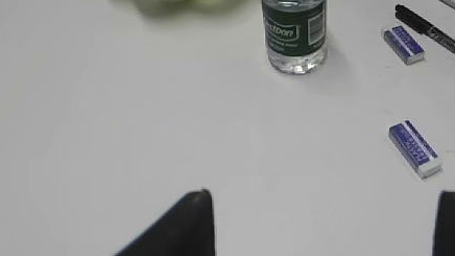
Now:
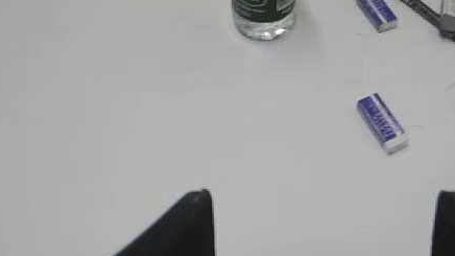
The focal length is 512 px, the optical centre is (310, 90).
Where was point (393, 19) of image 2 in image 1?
[421, 52]
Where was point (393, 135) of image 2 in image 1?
[426, 159]
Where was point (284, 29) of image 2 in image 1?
[315, 64]
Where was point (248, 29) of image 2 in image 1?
[282, 64]
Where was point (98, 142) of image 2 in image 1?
[142, 171]
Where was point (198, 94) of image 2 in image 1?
[235, 125]
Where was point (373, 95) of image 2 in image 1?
[404, 122]
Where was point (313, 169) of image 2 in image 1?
[348, 194]
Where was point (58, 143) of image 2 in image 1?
[105, 172]
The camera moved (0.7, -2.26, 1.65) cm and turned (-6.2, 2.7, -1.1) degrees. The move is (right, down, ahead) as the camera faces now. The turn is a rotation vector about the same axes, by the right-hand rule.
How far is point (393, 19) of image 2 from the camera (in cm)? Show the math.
Match in image 1: (421, 52)
Lens distortion: small
With the camera's turn undone = (421, 52) rotated by (6.2, -2.7, 1.1) degrees = (399, -2)
Shift in y = -2 - 19 = -21 px
Pixels from centre = -2 - 90 = -92 px
Depth = (focal length * move down - pixels from centre * move ahead) / shift = (512 * (-2.26) - (-92) * 1.65) / (-21) = (-1157.12 - (-151.8)) / (-21) = -1005.32 / (-21) = 47.9 cm
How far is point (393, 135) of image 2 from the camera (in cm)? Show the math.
Match in image 1: (426, 159)
Lens distortion: small
With the camera's turn undone = (426, 159) rotated by (6.2, -2.7, 1.1) degrees = (399, 105)
Shift in y = 105 - 135 = -30 px
Pixels from centre = 105 - 90 = 15 px
Depth = (focal length * move down - pixels from centre * move ahead) / shift = (512 * (-2.26) - 15 * 1.65) / (-30) = (-1157.12 - 24.75) / (-30) = -1181.87 / (-30) = 39.4 cm
